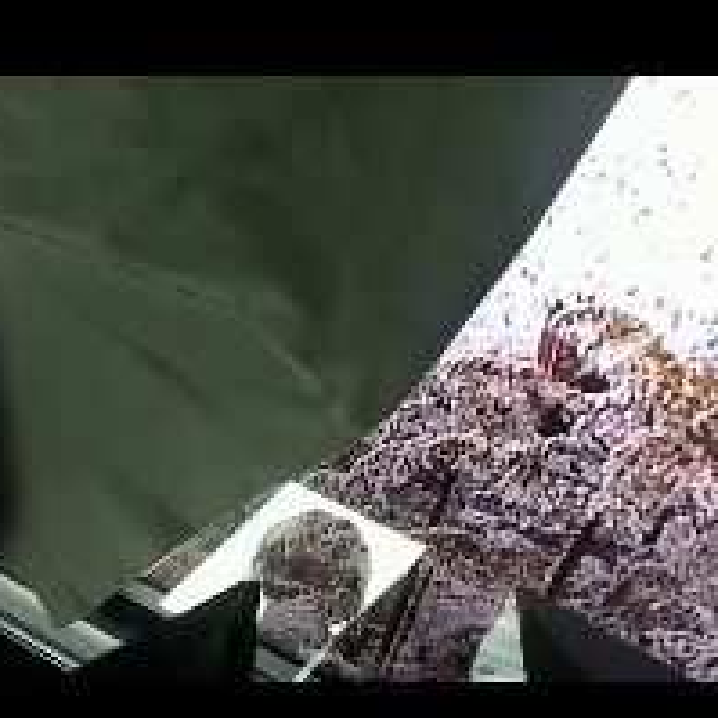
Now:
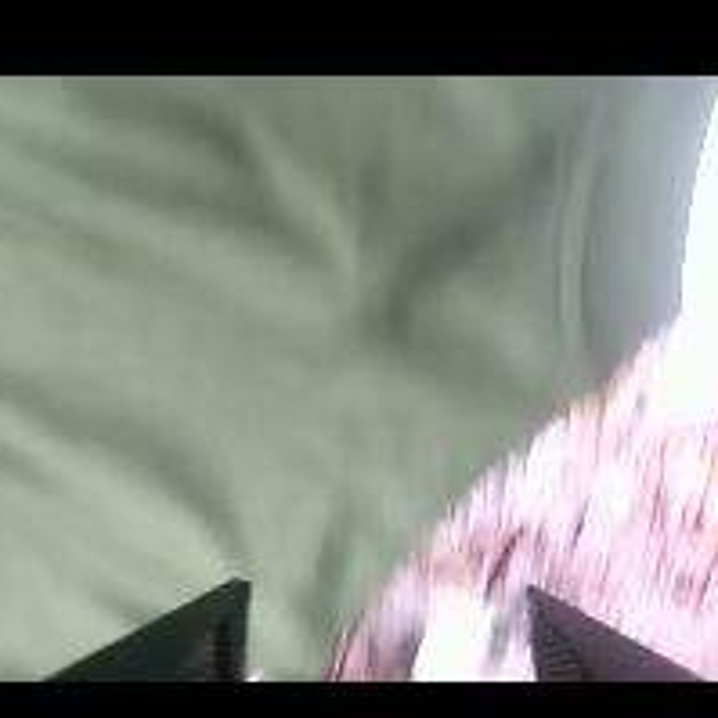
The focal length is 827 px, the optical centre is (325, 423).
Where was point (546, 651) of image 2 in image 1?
on the gripper
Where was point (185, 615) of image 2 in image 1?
on the gripper
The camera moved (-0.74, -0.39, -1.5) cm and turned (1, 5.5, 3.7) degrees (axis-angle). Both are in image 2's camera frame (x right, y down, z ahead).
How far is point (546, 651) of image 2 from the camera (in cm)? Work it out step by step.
Match in image 1: it moves with the camera, so can't triangulate
Depth by eye ≈ 17.1 cm
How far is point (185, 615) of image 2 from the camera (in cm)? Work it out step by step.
Match in image 1: it moves with the camera, so can't triangulate
Depth by eye ≈ 16.7 cm
